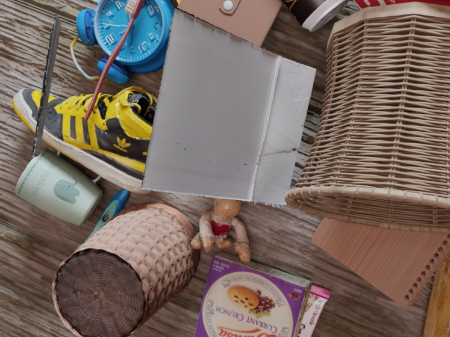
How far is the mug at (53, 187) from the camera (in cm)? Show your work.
Opposite edges: (25, 168), (94, 209)
True size ≈ 11.9 cm
Apparent size = √((94 - 25)² + (209 - 168)²) = 80 px
Focal length ≈ 550 px
Distance = focal length · true size / apparent size = 550 · 11.9 / 80 = 81.8 cm
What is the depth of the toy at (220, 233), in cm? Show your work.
Opposite edges: (240, 201), (240, 260)
True size ≈ 8.4 cm
Apparent size = 260 - 201 = 59 px
Distance = focal length · true size / apparent size = 550 · 8.4 / 59 = 78.3 cm
